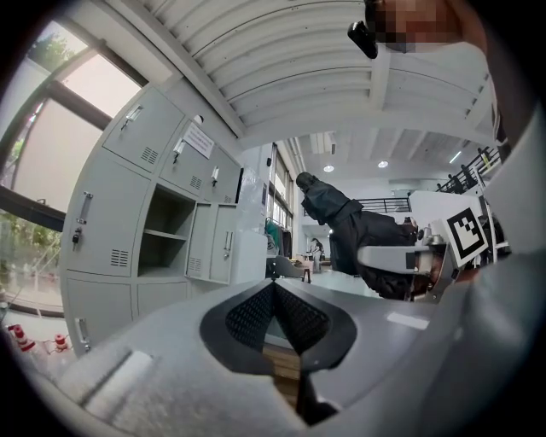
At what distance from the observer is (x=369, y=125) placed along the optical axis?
1169 mm

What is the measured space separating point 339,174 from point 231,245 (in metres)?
6.87

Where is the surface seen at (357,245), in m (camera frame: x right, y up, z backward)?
(0.121, -0.041, -0.163)

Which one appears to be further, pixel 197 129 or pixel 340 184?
pixel 340 184

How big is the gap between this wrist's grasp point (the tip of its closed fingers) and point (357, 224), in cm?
13.5

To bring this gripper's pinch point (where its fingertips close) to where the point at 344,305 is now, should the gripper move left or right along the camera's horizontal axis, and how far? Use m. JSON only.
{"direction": "right", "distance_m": 0.034}

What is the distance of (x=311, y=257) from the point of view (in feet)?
18.52

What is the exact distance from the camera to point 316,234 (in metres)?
6.12

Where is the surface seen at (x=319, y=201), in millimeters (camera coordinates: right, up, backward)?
(76, 26, -204)

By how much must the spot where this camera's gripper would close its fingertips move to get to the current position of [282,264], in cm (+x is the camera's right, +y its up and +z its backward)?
(12.4, -59.8, -160.2)

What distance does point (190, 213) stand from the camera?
703 millimetres

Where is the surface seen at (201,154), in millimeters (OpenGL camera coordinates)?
(-448, 391, -702)

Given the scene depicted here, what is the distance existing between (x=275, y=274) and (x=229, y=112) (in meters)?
2.39

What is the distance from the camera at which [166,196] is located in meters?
0.66

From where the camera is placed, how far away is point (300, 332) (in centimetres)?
7.0

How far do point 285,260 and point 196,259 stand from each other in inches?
49.95

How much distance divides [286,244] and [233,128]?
2442mm

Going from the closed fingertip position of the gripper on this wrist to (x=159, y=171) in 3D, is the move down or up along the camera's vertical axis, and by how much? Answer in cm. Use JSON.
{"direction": "up", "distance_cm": 26.8}

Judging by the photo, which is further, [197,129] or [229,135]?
[229,135]

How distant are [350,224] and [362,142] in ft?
19.11

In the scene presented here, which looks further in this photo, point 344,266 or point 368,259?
point 344,266

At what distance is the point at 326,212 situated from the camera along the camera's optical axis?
0.20 metres

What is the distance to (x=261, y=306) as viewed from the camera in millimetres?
86

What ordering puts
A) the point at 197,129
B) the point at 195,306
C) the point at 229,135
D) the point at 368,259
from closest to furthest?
the point at 195,306 < the point at 368,259 < the point at 197,129 < the point at 229,135

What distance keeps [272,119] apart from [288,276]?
224.2cm

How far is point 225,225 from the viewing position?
26.04 inches

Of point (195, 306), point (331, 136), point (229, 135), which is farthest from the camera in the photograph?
point (331, 136)
